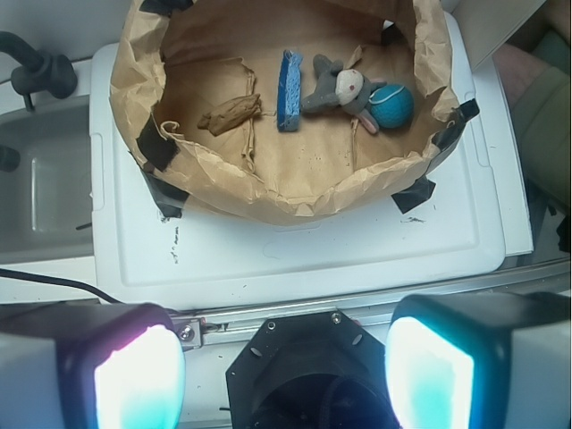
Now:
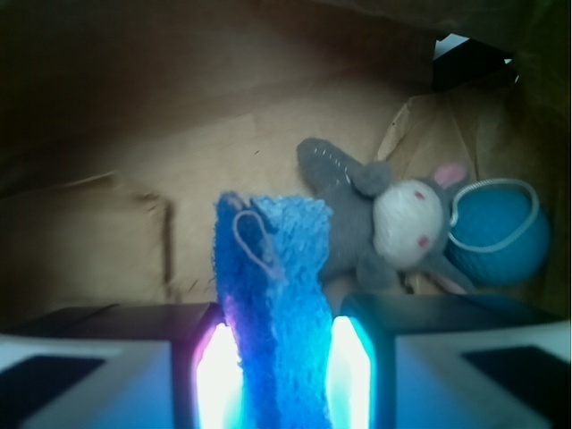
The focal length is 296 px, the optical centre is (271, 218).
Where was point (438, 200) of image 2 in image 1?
[361, 76]
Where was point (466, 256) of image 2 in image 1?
[374, 106]
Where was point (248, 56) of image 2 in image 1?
[299, 20]
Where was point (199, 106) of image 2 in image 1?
[275, 39]
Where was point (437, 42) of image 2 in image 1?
[383, 23]
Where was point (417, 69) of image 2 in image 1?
[375, 35]
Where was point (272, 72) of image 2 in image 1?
[308, 29]
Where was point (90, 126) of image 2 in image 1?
[229, 40]
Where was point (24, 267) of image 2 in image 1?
[190, 93]
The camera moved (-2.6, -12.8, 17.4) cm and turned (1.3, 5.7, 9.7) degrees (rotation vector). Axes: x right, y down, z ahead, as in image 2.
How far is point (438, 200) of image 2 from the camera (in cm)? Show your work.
In image 1: (361, 76)
Lens distortion: small
With the camera's turn undone = (361, 76) rotated by (-1.3, -5.7, -9.7) degrees = (305, 77)
Disparity in x = 305 − 438 = -133 px
Pixels from centre = 305 − 271 = 34 px
Depth = (focal length × move right − pixels from centre × move ahead) / disparity = (296 × (-2.6) − 34 × 17.4) / (-133) = (-769.6 − 591.6) / (-133) = -1361.2 / (-133) = 10.2 cm
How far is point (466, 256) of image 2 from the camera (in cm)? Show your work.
In image 1: (374, 106)
Lens distortion: too large to triangulate
Depth by eye ≈ 11.2 cm
